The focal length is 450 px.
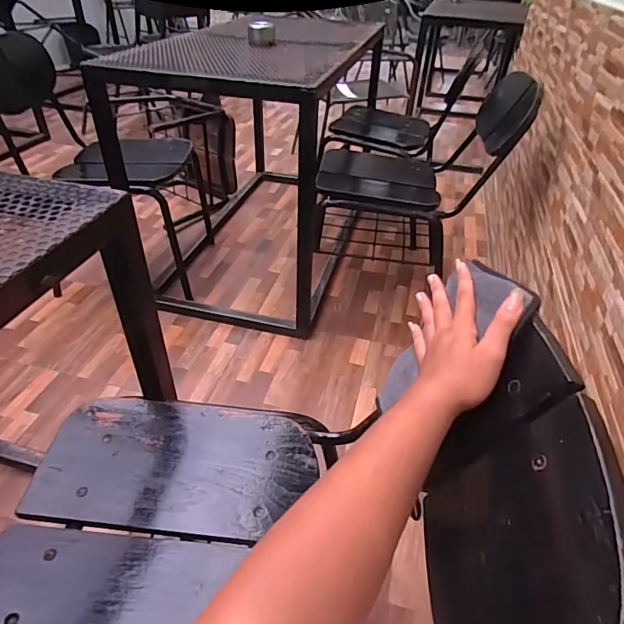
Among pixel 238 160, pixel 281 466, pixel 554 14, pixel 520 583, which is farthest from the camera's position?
pixel 238 160

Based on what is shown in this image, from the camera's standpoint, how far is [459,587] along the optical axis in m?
0.358

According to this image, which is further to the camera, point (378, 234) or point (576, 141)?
point (378, 234)

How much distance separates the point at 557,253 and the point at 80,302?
1.409 m

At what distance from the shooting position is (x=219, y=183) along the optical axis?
6.678 ft

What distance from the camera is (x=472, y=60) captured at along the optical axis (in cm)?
151.4

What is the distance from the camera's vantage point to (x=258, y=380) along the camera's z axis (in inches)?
51.24

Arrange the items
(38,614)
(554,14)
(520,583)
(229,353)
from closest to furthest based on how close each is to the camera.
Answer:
(520,583)
(38,614)
(229,353)
(554,14)

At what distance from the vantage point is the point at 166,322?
4.819 ft

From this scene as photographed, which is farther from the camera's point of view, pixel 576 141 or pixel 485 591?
pixel 576 141

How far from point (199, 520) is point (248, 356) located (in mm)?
797

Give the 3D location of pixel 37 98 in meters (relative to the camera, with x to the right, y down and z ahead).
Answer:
(-0.842, -0.655, 1.386)

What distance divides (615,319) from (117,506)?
79.6 cm

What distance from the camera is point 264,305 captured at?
1579 mm

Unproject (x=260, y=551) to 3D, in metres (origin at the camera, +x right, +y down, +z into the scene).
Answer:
(-0.034, 0.158, 0.298)

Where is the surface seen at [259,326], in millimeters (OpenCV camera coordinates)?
(-168, 48, 1447)

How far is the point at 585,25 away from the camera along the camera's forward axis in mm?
1180

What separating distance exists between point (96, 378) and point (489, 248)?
1.553 m

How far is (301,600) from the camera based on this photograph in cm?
27.0

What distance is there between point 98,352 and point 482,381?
1238mm

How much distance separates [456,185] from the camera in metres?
2.358

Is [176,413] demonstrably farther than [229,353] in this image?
No

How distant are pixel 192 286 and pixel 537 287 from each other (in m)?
1.117
